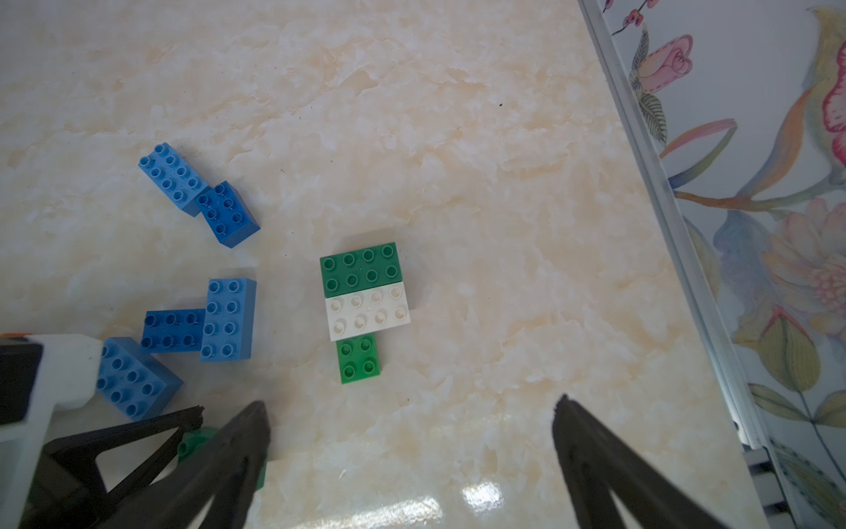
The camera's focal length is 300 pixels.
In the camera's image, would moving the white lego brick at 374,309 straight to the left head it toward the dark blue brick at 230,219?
yes

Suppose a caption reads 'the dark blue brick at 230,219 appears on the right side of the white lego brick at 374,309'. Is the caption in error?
yes

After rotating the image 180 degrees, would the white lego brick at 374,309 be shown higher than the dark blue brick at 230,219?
yes

